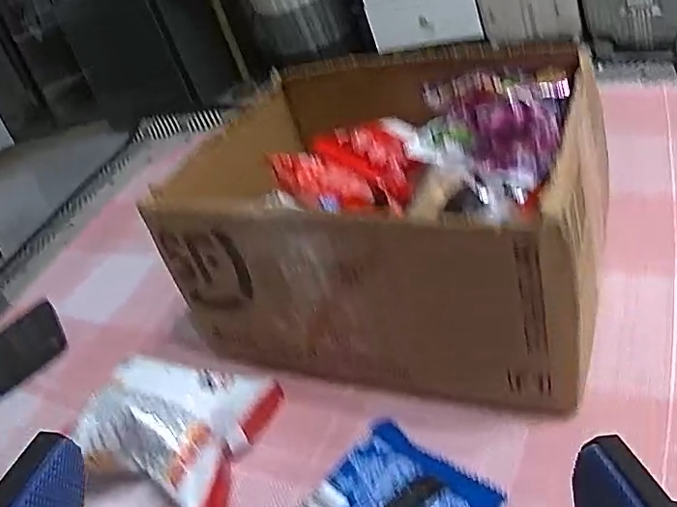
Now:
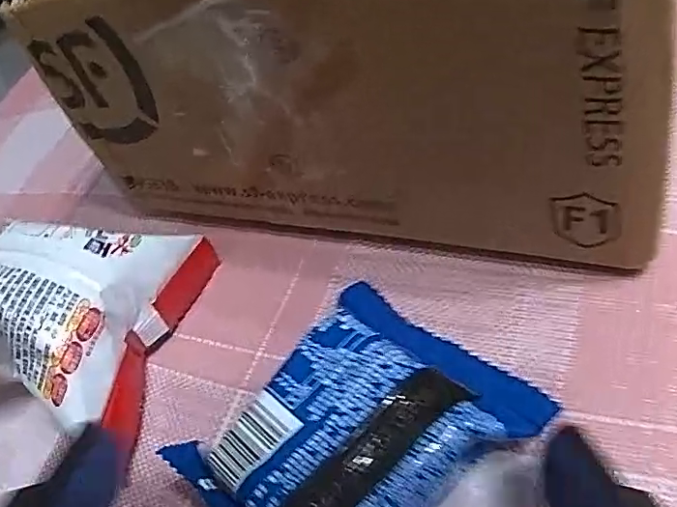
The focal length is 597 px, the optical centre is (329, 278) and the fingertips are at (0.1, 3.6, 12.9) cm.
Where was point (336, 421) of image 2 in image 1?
[370, 502]
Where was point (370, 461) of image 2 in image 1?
out of view
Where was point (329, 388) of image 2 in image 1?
[365, 482]
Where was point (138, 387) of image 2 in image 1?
[228, 479]
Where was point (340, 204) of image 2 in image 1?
[373, 367]
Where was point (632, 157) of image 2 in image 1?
[555, 352]
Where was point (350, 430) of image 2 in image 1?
out of view
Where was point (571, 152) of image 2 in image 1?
[518, 347]
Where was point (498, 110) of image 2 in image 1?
[474, 322]
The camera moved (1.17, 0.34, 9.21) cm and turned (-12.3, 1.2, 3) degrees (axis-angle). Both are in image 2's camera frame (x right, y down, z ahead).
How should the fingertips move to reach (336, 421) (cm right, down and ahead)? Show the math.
Match in image 1: (370, 502)
Lens distortion: too large to triangulate
Depth: about 12.6 cm
Right of the camera = (x - centre x) * depth / focal length = (336 - 329) * 12.6 / 597 = 0.1 cm
Down from the camera = (y - centre y) * depth / focal length = (421 - 278) * 12.6 / 597 = 3.0 cm
Offset = (right, down, depth) - fingertips = (0.1, 3.0, 12.6) - (0.1, 3.6, 12.9) = (0.0, -0.6, -0.3) cm
Between the fingers? yes
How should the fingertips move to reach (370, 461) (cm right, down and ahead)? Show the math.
Match in image 1: out of view, so can't triangulate
Depth: about 11.8 cm
Right of the camera = (x - centre x) * depth / focal length = (370 - 329) * 11.8 / 597 = 0.8 cm
Down from the camera = (y - centre y) * depth / focal length = (461 - 278) * 11.8 / 597 = 3.6 cm
Offset = (right, down, depth) - fingertips = (0.8, 3.6, 11.8) - (0.1, 3.6, 12.9) = (0.7, 0.0, -1.1) cm
Between the fingers? yes
